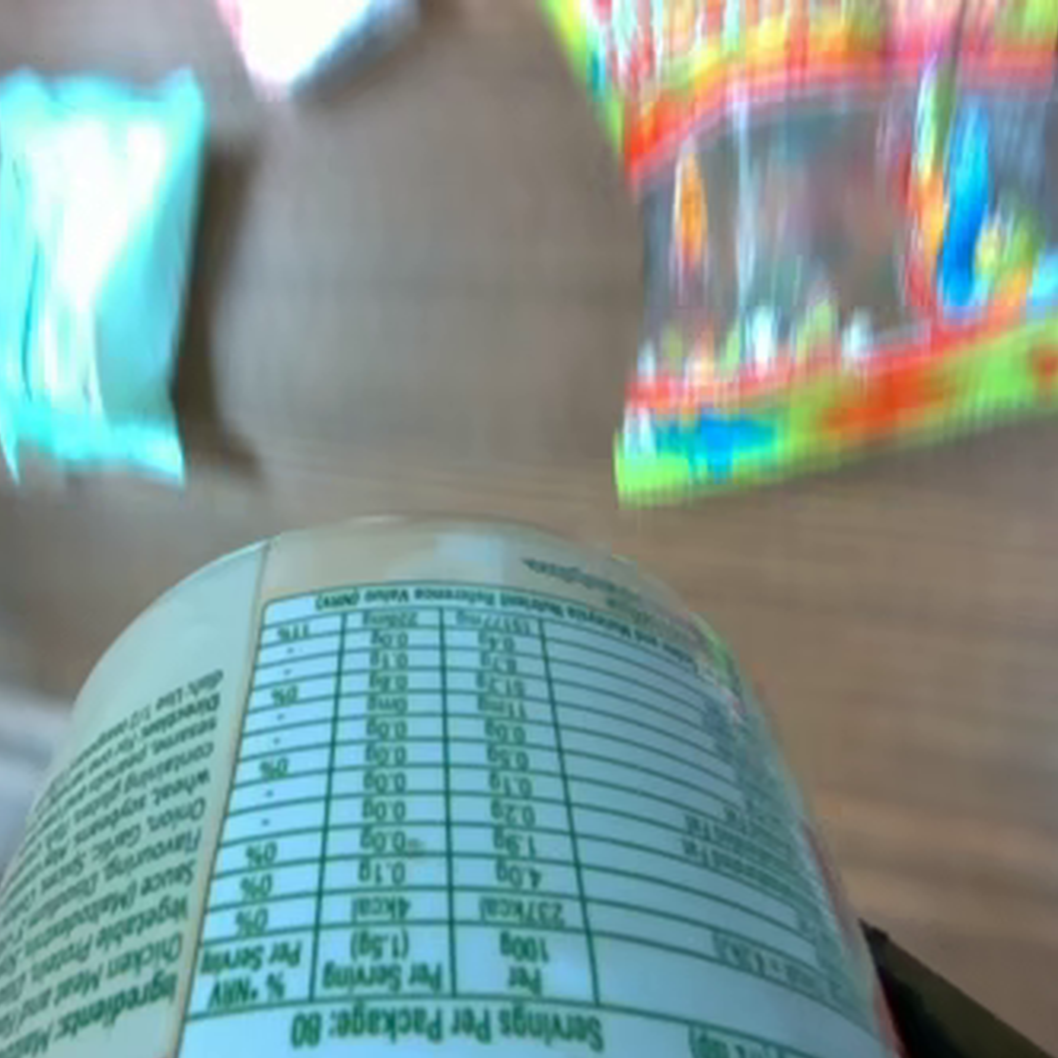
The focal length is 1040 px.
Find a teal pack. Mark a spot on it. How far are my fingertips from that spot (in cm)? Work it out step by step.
Where the fingertips would meet: at (421, 949), depth: about 9.5 cm
Teal pack: at (103, 141), depth: about 32.1 cm
Ahead = object depth - fingertip depth = 32.1 - 9.5 = 22.6 cm
Right of the fingertips: about -10.0 cm
Down from the fingertips: about -16.8 cm
Straight-line distance = sqrt(ahead^2 + right^2 + down^2) = sqrt(22.6^2 + (-10.0)^2 + (-16.8)^2) = 29.9 cm
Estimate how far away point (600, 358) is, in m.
0.32
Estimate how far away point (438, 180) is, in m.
0.33
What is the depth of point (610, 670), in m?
0.08
